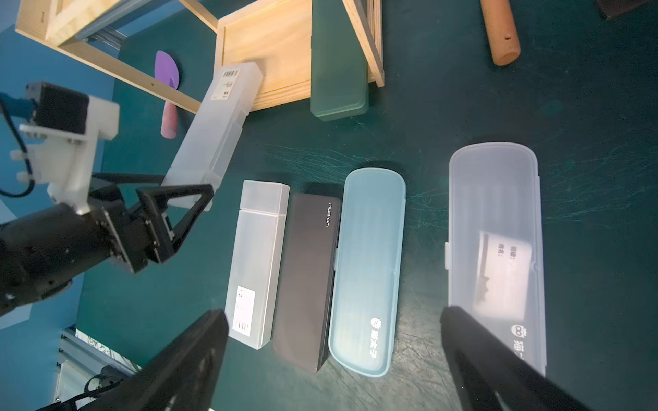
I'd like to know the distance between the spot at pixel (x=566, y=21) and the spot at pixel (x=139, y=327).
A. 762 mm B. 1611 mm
A.

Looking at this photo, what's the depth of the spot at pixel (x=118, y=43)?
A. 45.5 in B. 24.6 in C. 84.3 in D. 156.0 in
B.

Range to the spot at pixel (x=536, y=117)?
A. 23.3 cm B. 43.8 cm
A.

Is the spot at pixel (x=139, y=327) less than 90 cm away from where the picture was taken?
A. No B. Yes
B.

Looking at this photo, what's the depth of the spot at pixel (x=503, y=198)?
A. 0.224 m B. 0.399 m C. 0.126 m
A.

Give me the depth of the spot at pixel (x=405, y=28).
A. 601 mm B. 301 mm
B.

